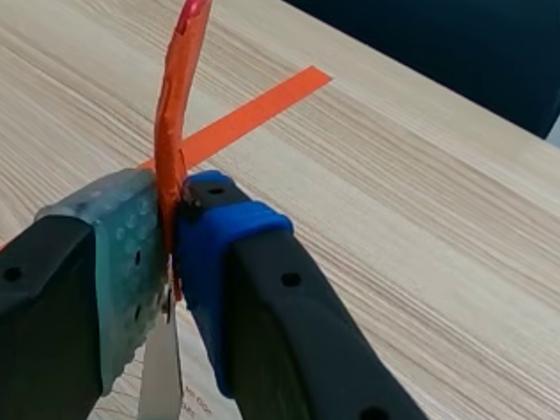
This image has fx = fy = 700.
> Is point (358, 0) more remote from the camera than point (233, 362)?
Yes.
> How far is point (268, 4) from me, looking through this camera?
Approximately 21.5 in.
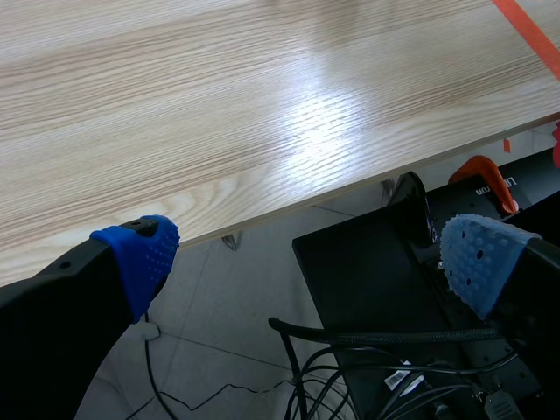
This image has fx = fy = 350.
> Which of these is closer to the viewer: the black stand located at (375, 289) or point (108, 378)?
The black stand located at (375, 289).
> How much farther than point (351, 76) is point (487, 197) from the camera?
Approximately 7.3 in.
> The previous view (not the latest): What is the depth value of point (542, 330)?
Approximately 14.1 in.
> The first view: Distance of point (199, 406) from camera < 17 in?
Yes.
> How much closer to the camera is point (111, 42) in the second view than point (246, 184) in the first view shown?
4.0 in.
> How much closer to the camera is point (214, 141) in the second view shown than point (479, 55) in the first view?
10.7 in.
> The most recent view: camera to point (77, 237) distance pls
Approximately 9.0 in.
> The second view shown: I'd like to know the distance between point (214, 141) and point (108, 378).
Approximately 33.1 in.
